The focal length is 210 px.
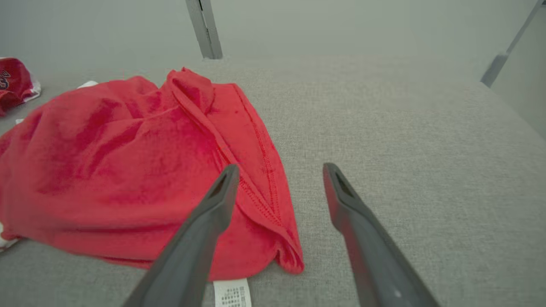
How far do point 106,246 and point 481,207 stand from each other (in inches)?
12.25

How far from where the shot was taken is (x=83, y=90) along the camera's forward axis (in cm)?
22.9

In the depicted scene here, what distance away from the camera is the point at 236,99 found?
0.924 ft

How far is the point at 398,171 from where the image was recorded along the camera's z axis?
0.204 meters

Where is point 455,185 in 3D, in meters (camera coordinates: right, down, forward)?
(0.170, 0.030, 0.192)

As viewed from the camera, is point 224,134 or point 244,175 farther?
point 224,134

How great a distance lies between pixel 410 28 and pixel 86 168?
85.5 centimetres

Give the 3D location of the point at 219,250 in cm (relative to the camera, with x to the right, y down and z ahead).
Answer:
(-4.0, 7.3, 15.6)

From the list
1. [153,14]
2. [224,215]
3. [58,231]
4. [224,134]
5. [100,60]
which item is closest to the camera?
[224,215]

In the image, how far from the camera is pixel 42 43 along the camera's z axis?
2.430ft

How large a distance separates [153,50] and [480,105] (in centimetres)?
90.9

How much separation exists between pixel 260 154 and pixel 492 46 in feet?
3.030

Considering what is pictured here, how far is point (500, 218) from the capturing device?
0.170m

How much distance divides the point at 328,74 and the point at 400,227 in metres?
0.255

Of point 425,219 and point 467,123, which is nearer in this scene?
point 425,219

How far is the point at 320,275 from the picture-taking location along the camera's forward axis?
0.154 meters

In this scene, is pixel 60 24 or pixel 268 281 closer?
pixel 268 281

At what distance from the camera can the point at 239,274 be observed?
148 millimetres

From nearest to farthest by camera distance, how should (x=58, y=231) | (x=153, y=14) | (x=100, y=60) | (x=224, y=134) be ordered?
1. (x=58, y=231)
2. (x=224, y=134)
3. (x=153, y=14)
4. (x=100, y=60)

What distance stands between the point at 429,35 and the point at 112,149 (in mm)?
875

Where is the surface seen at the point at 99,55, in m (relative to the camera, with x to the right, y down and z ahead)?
(-0.658, -0.370, 0.771)

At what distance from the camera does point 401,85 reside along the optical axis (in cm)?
31.0

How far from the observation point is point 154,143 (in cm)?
19.8
